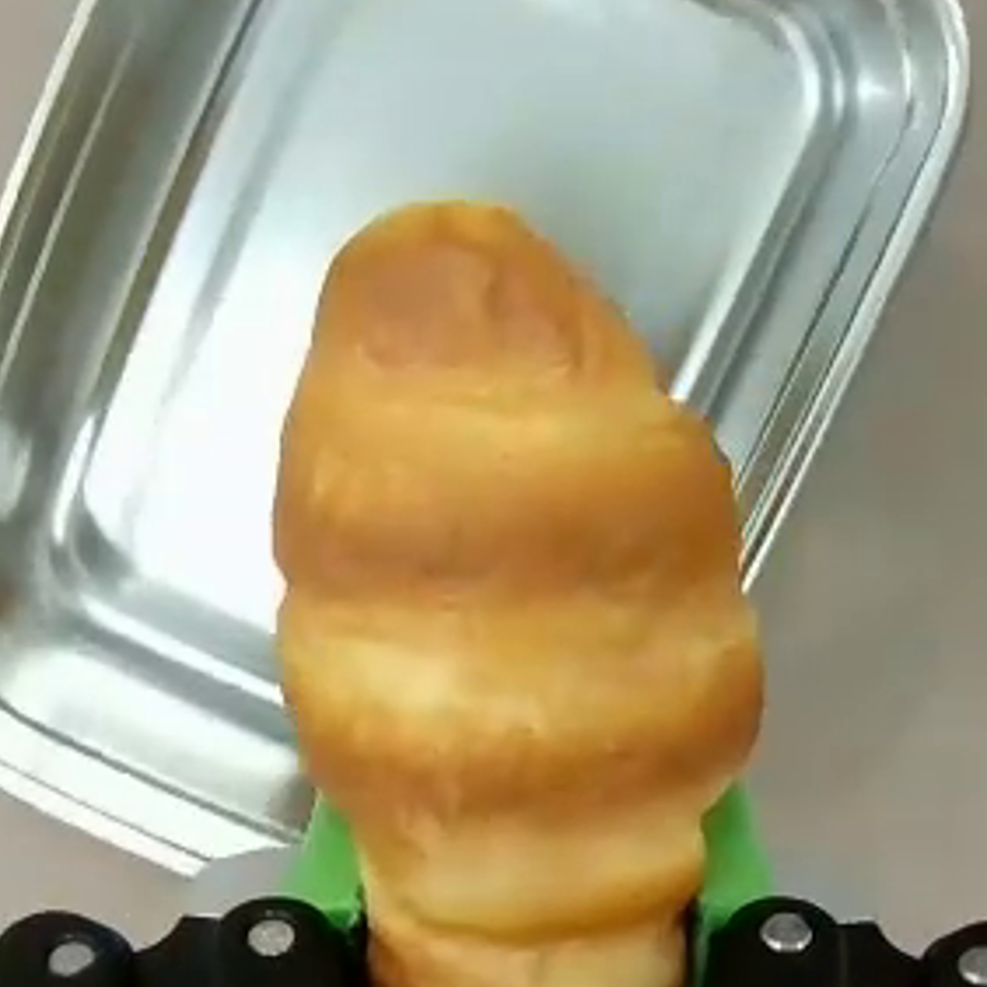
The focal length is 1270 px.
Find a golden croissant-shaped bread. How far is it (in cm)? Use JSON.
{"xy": [516, 624], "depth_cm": 10.2}
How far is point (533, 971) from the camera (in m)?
0.103
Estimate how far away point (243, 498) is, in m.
0.245
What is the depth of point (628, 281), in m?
0.237
